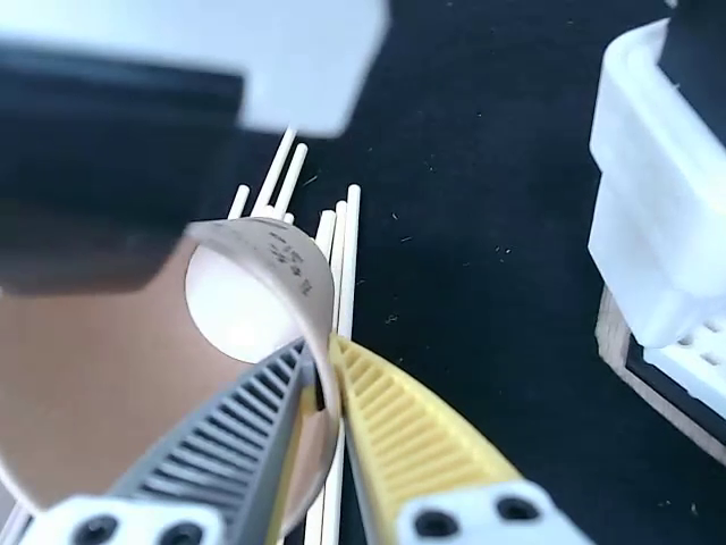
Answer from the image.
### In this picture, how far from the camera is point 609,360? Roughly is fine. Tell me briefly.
It's roughly 17 centimeters from the lens.

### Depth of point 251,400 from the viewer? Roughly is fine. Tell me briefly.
I'd estimate 10 centimeters.

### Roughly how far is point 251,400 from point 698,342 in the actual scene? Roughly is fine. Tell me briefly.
Best guess: 14 centimeters.

